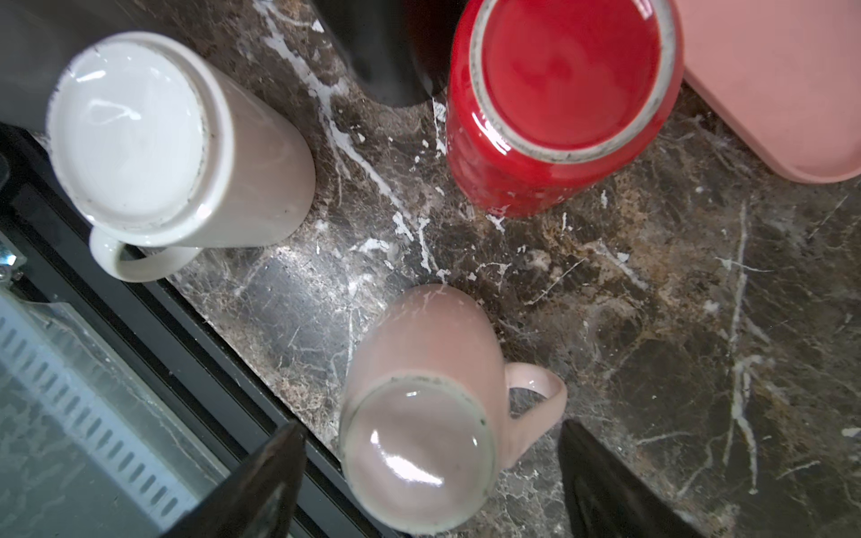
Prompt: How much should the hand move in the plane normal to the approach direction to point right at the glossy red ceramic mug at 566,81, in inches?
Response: Move 1.9 in to the right and 3.7 in up.

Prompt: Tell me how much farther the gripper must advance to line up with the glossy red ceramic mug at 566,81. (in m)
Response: Looks like 0.061 m.

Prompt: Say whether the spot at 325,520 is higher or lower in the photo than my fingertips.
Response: The spot at 325,520 is lower in the photo.

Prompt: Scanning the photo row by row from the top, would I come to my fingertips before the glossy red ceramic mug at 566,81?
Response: No.

